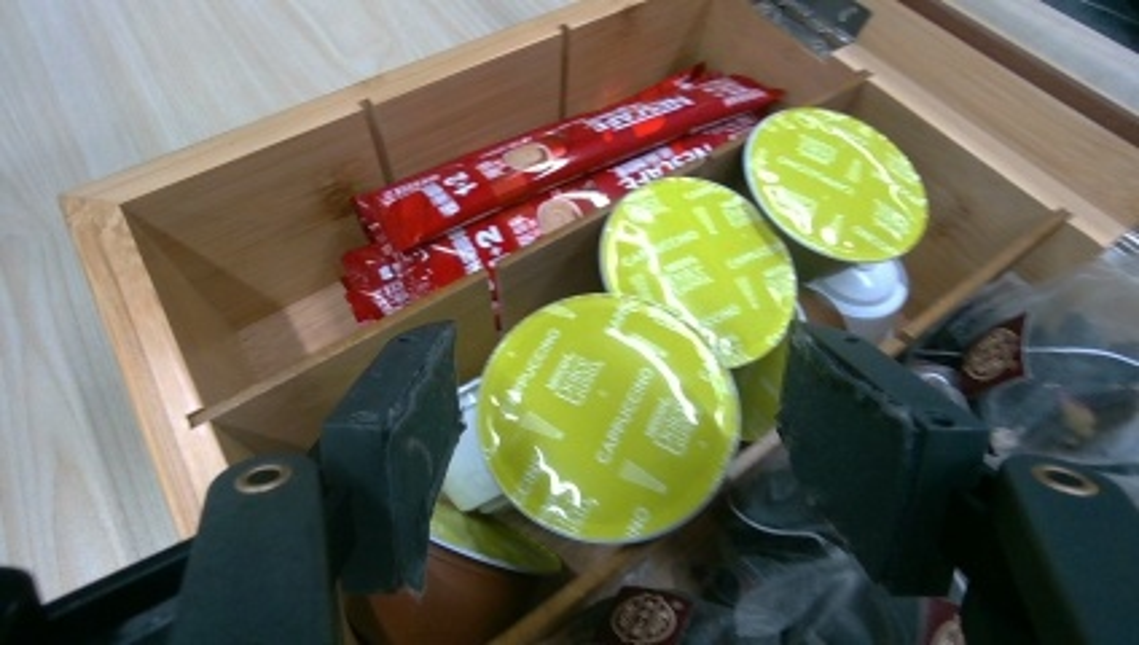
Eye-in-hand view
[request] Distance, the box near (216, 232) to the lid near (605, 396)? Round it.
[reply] approximately 13 cm
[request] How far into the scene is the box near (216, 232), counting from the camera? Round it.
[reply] approximately 17 cm
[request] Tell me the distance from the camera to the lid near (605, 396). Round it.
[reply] approximately 12 cm
